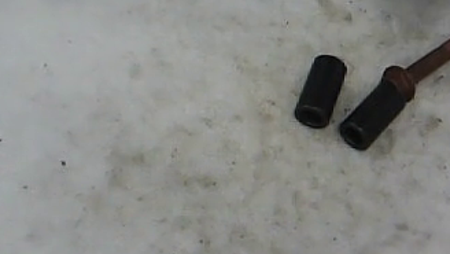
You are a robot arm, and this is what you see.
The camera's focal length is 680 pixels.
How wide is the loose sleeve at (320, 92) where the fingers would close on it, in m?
0.02m

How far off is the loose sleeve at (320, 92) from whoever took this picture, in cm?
32cm

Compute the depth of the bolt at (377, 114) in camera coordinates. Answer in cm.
33cm

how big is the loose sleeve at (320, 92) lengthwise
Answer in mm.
37mm

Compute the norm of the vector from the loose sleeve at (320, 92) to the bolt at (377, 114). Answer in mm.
30mm

